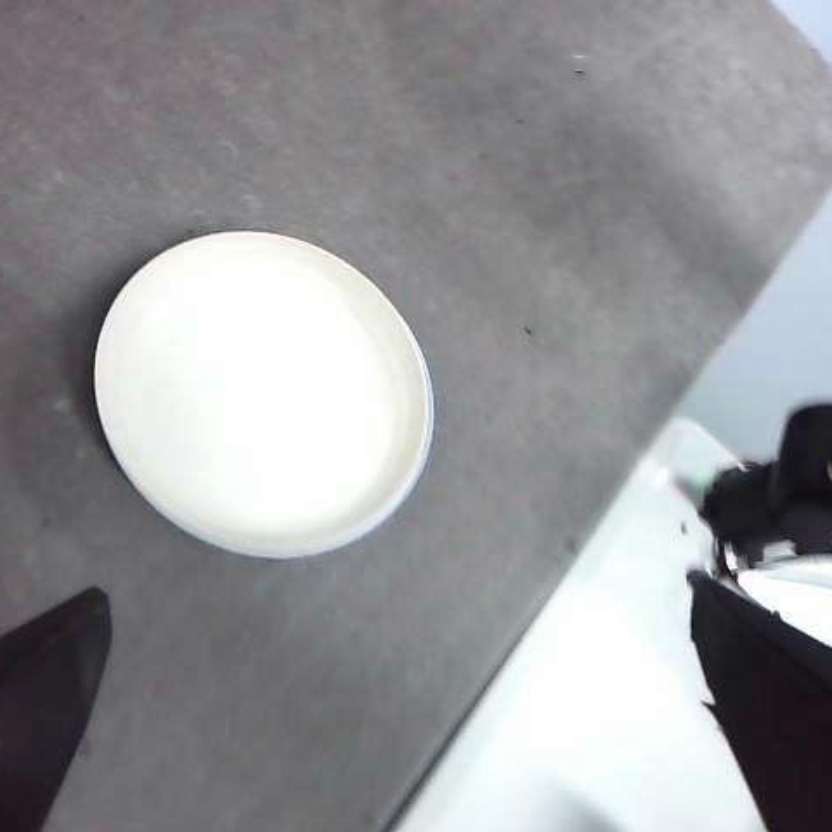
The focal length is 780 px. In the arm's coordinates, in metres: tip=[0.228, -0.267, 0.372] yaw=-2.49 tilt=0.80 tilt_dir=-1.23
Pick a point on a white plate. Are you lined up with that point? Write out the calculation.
White plate: at (262, 380)
Where the gripper would land, going straight down: (215, 706)
Error right in the picture ≈ 0.011 m
Error up in the picture ≈ 0.191 m
Picture right, in the arm's axes = (cos(yaw), sin(yaw)) = (cos(-2.49), sin(-2.49)) = (-0.795, -0.606)
Picture up, in the arm's axes = (-sin(yaw), cos(yaw)) = (0.606, -0.795)
Move = error right × picture right + error up × picture up = 0.011 × (-0.795, -0.606) + 0.191 × (0.606, -0.795) = (0.107, -0.159) m
Goal = tip + move = (0.228, -0.267) + (0.107, -0.159) = (0.335, -0.426) m
Length of the move = √(0.107² + (-0.159)²) = 0.192 m
Lined up (within 0.02 m)? 0.192 ≥ 0.02, so no
